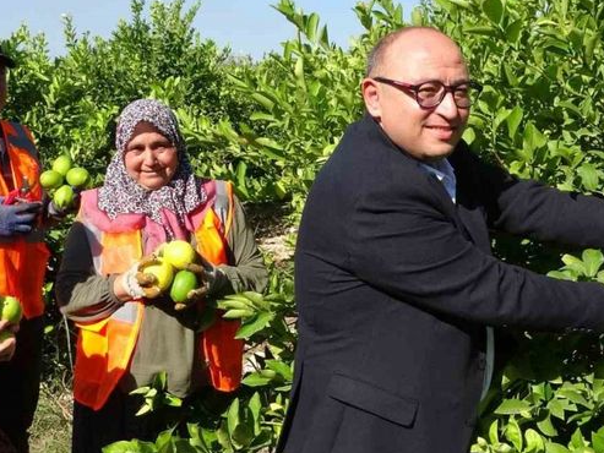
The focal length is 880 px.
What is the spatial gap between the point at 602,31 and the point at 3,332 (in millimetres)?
1795

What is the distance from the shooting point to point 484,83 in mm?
2234

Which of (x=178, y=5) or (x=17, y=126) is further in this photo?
(x=178, y=5)

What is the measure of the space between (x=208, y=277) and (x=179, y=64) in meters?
4.85

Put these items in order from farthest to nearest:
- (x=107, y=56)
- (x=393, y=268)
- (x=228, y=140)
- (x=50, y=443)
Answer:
(x=107, y=56) → (x=50, y=443) → (x=228, y=140) → (x=393, y=268)

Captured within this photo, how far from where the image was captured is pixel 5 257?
361 centimetres

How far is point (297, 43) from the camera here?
8.84ft

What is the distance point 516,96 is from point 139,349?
5.60 ft

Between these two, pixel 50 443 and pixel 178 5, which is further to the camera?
pixel 178 5

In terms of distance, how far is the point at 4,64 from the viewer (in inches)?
152

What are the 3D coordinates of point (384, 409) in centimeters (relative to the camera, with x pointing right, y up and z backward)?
(18, -40, -195)

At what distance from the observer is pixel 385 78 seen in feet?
6.30

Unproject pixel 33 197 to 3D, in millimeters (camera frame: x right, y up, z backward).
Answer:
(-1149, 124, -3828)

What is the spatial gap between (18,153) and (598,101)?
2660mm

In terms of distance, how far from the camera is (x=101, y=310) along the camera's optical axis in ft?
10.6

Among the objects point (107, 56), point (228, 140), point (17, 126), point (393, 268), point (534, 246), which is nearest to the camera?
point (393, 268)

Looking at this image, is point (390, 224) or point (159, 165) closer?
point (390, 224)

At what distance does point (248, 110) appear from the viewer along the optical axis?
7.57 metres

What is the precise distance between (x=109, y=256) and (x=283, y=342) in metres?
0.97

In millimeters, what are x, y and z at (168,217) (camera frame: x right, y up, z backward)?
(-497, 34, -3311)

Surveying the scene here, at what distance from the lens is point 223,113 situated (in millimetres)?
7544

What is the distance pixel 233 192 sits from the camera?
346 cm

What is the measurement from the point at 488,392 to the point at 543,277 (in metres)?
0.35
